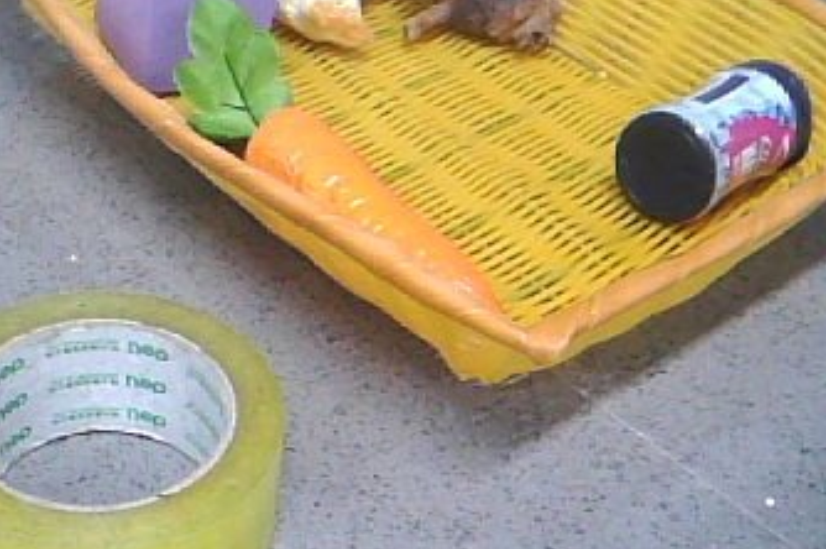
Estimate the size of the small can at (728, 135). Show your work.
Actual size: about 8.7 cm
Endpoints: (622, 190), (809, 94)
Apparent size = sqrt((809 - 622)^2 + (190 - 94)^2) = 210 px
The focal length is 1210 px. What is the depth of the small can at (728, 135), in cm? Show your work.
Depth = focal length * actual size / apparent size = 1210 * 8.7 / 210 = 50.1 cm
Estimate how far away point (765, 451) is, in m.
0.429
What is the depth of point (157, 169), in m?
0.528
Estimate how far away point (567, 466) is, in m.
0.416
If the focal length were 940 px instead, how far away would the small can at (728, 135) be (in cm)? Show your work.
Depth = focal length * actual size / apparent size = 940 * 8.7 / 210 = 38.9 cm
